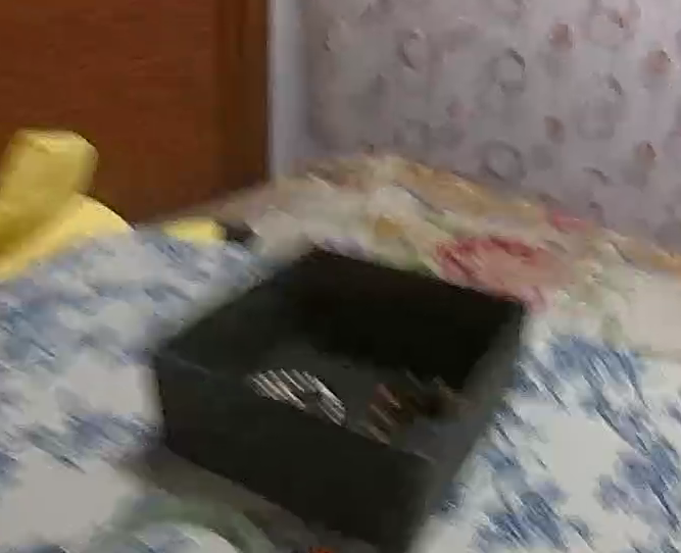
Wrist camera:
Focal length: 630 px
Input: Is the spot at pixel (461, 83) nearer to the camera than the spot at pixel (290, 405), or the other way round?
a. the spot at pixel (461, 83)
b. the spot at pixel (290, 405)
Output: b.
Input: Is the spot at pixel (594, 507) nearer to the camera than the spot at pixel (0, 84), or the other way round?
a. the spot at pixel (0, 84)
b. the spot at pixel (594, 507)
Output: b.
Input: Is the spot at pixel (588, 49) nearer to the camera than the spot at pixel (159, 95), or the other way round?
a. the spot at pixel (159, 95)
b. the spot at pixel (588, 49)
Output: a.
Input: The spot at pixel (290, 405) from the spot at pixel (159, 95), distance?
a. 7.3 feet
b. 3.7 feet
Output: b.
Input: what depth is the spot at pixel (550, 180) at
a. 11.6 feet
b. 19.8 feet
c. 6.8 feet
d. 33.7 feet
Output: c.
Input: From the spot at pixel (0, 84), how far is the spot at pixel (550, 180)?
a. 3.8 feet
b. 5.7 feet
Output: b.
